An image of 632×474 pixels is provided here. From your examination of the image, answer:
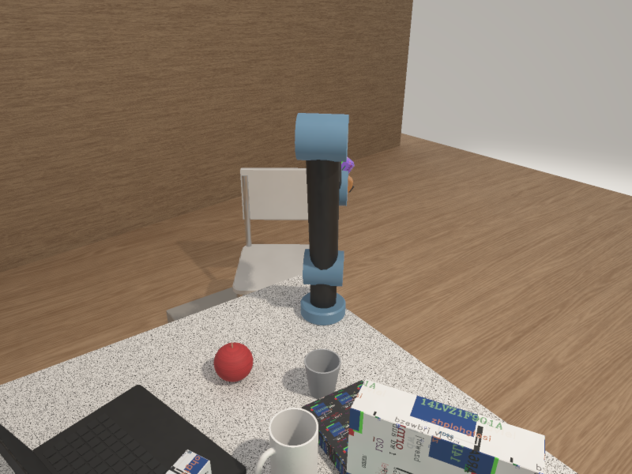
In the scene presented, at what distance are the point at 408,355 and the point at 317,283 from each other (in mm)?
257

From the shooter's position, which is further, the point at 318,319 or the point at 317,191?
the point at 318,319

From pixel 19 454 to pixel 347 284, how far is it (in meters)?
2.326

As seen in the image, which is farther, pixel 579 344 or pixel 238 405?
pixel 579 344

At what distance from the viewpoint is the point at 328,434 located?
2.634 ft

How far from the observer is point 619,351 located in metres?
2.345

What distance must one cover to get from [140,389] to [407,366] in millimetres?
540

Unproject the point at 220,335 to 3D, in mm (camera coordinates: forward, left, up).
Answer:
(1092, 221, -226)

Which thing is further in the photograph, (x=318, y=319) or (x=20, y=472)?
(x=318, y=319)

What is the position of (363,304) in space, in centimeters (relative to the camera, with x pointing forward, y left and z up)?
(269.0, -27.1, -38.3)

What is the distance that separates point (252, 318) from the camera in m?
1.151

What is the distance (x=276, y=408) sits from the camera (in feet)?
2.937

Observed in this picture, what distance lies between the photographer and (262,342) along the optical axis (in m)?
1.071

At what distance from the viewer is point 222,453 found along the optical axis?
790mm

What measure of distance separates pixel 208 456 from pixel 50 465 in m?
0.253

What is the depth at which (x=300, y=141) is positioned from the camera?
2.731ft

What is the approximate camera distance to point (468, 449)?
1.596ft
